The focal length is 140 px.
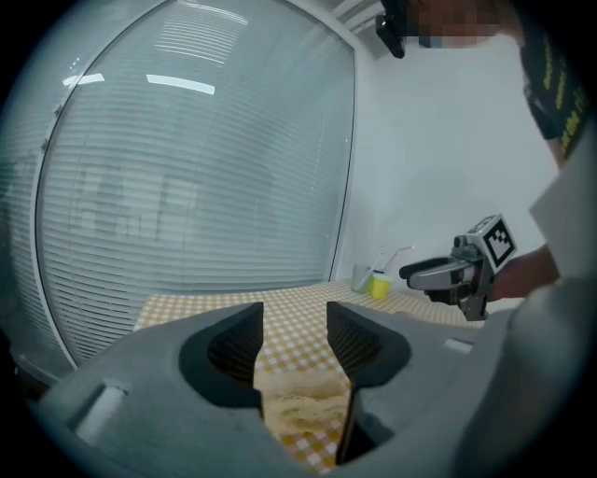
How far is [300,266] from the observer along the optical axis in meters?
0.532

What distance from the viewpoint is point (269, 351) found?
0.187 metres

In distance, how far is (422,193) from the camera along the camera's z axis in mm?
502

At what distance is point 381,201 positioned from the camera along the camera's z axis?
592mm

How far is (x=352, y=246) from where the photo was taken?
24.68 inches

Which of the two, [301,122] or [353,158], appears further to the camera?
[353,158]

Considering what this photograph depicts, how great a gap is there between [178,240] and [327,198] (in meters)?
0.524

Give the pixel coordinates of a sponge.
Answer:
(300, 410)

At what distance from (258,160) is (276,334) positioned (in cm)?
44.7

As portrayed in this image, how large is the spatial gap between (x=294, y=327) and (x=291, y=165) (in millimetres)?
464

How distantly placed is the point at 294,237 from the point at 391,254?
43.1cm

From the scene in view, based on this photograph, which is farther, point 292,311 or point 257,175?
point 257,175

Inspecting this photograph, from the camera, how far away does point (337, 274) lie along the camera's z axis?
624 millimetres

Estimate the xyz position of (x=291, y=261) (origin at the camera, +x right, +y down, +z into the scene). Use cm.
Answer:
(-2.3, 8.6, 50.4)

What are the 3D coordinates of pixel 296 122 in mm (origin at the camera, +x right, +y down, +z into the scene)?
(-5, -412, 415)

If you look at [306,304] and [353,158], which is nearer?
[306,304]

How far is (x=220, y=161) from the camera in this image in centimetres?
32.2

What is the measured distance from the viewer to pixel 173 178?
264 millimetres
